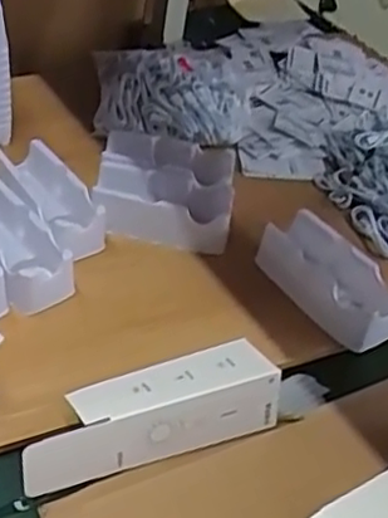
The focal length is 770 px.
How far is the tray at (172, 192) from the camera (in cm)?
95.7
